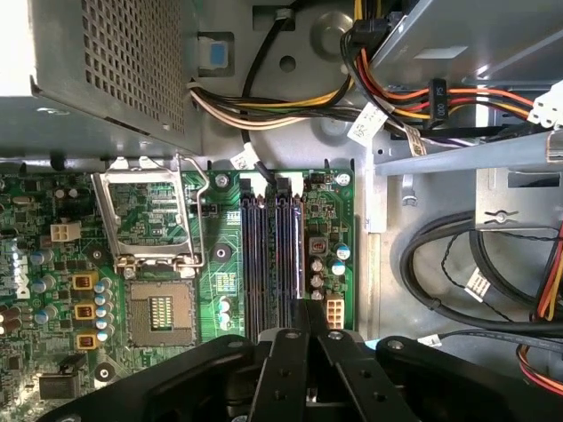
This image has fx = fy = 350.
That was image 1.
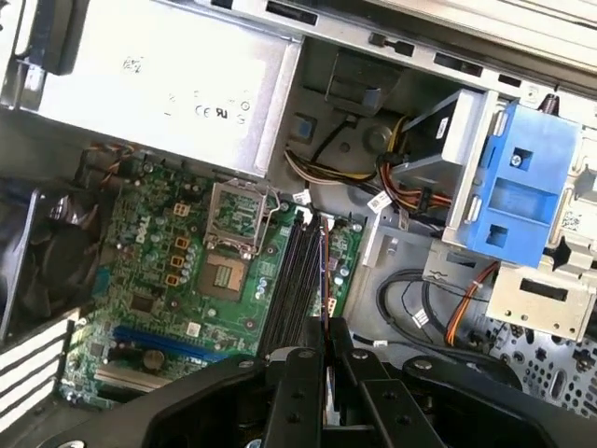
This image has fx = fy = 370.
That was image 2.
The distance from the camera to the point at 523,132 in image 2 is 195 millimeters.
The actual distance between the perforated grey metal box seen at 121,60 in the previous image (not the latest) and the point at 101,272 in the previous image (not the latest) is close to 149 millimeters.
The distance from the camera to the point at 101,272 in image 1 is 212 millimeters.
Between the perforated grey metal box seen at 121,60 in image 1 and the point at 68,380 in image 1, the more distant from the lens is the point at 68,380 in image 1.
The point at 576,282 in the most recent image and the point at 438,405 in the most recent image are 168 millimeters apart.
